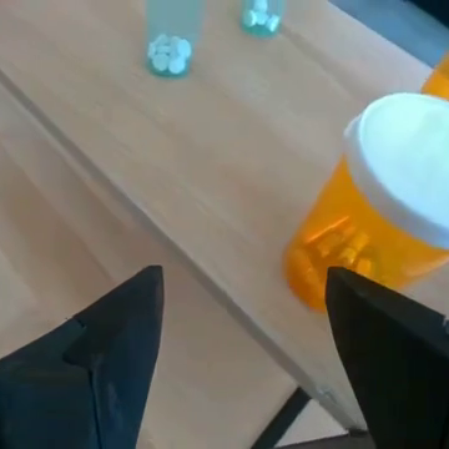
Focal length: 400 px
**Question:** What is the Euclidean distance from the gripper fingertips to the white cap at pixel (440,176)?
**Answer:** 2.3 inches

